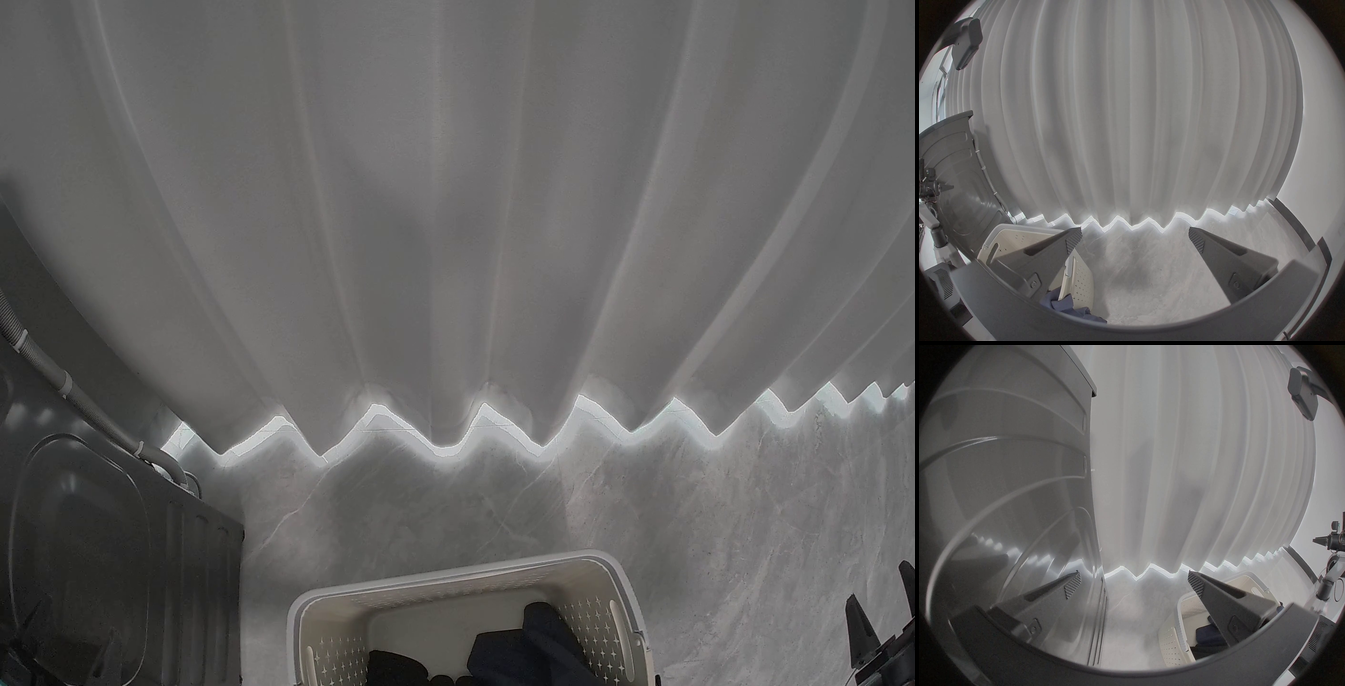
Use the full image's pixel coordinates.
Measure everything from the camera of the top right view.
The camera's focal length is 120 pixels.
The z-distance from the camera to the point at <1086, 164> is 46.4 cm.
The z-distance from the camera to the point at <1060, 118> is 42.8 cm.
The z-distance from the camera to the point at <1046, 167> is 57.5 cm.
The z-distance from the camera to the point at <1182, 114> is 39.3 cm.
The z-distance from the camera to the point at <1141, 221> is 70.3 cm.
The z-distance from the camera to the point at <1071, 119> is 44.6 cm.
